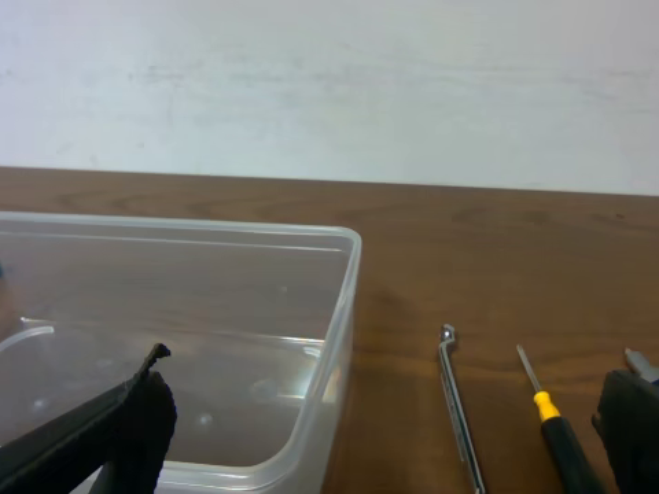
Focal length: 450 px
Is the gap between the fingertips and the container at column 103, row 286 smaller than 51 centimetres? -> Yes
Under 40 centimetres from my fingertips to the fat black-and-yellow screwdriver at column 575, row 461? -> Yes
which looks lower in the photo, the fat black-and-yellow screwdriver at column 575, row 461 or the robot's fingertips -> The fat black-and-yellow screwdriver at column 575, row 461
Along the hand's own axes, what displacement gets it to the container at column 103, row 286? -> Left by 22.6 centimetres, then down by 10.7 centimetres, then forward by 23.8 centimetres
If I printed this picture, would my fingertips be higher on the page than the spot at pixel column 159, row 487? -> Yes
